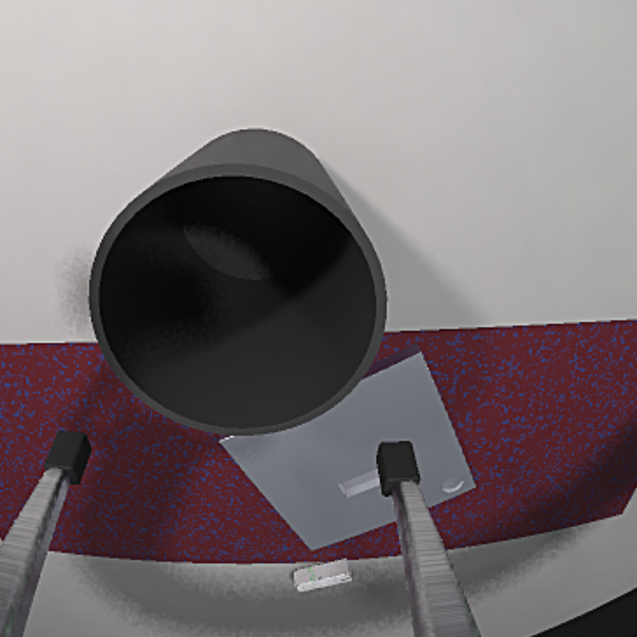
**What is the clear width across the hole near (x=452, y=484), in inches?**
0.7

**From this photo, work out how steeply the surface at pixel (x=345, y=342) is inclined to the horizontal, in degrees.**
90

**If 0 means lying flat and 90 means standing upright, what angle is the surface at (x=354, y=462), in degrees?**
0

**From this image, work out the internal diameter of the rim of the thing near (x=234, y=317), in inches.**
3.4

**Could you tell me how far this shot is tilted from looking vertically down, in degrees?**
27

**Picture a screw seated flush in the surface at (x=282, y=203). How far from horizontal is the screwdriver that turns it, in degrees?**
90

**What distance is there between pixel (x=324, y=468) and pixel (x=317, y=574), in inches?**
5.8

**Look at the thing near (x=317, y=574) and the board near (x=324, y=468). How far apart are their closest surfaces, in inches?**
1.6

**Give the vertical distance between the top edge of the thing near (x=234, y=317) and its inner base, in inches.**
5.4

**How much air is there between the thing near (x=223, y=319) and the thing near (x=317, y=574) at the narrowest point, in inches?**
11.3

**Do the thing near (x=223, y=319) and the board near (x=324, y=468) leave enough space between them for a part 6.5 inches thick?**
No

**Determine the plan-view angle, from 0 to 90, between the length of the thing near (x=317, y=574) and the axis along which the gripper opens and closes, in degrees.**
22

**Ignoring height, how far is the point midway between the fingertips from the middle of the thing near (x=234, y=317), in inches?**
1.2

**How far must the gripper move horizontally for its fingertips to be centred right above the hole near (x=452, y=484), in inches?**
9.5

